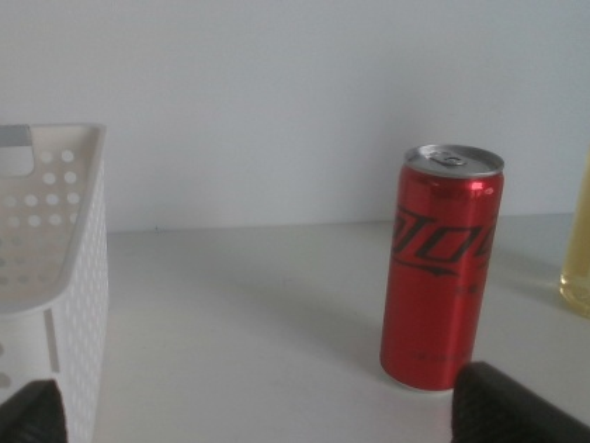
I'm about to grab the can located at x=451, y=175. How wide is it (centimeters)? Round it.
The physical width of the can located at x=451, y=175 comes out to 5 centimeters.

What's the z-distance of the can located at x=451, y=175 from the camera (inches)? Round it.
From where the picture was taken, the can located at x=451, y=175 is about 13 inches away.

